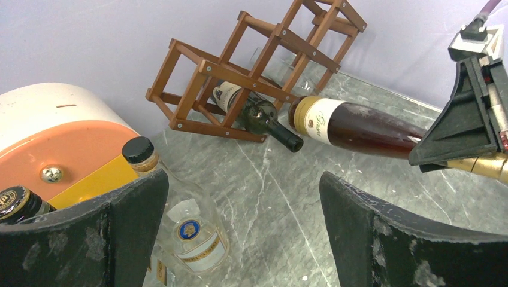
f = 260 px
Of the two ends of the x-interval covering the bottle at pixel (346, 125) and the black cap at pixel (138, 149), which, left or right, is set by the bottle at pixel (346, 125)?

Right

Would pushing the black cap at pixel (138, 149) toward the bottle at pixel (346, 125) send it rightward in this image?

Yes

